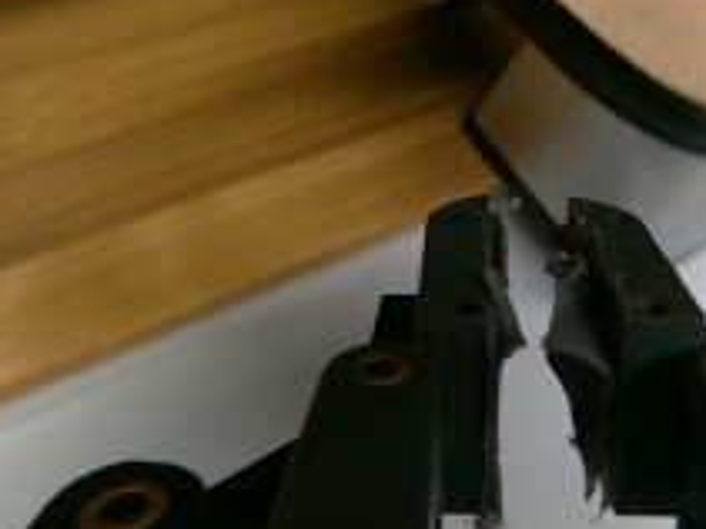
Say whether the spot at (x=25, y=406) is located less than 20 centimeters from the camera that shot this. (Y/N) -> Y
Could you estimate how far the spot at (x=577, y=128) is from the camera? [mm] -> Approximately 128 millimeters.
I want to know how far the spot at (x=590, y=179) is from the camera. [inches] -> 5.0 inches, roughly.
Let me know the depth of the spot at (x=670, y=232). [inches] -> About 5.1 inches from the camera.
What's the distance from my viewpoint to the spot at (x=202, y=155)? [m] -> Maybe 0.157 meters.
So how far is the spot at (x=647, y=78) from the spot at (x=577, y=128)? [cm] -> roughly 2.3 centimeters
